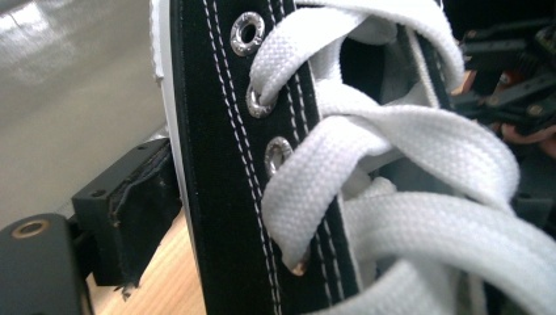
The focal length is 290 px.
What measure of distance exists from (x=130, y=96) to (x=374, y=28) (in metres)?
0.296

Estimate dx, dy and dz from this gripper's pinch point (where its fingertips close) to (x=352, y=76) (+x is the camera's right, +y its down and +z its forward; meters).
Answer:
(0.014, -0.016, -0.034)

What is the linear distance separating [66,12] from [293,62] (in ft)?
1.276

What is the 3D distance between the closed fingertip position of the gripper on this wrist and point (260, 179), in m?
0.044

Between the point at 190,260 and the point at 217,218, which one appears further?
the point at 190,260

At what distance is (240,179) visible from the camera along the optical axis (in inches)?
2.73

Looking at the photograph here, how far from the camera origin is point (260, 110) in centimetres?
6.3

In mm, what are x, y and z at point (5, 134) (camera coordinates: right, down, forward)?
(-252, -22, 262)

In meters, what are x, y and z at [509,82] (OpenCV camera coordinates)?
(0.183, -0.060, 0.223)

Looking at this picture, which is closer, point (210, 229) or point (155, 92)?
point (210, 229)

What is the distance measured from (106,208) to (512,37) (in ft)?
0.931

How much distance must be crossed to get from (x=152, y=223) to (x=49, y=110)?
0.284 meters

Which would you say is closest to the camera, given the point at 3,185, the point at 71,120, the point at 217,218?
the point at 217,218

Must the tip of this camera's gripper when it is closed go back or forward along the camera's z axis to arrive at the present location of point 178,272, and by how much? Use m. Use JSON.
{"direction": "forward", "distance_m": 0.142}

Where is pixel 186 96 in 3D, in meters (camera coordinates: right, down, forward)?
(-0.025, -0.017, 0.077)

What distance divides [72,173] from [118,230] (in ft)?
0.811

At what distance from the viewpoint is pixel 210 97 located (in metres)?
0.072

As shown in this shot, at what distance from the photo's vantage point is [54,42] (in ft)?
1.001

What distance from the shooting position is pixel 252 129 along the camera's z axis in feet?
0.214

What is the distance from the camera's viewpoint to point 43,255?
0.056 m

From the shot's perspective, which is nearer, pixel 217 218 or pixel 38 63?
pixel 217 218

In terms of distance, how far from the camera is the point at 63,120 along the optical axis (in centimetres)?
27.7

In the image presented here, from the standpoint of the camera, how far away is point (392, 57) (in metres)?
0.070

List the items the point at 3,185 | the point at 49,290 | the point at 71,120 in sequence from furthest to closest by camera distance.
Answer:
the point at 71,120, the point at 3,185, the point at 49,290

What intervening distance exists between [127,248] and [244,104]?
4.5 centimetres

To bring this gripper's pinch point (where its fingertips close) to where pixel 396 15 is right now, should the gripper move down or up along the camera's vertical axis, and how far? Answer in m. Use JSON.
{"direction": "up", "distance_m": 0.025}

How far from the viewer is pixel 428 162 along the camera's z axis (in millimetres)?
52
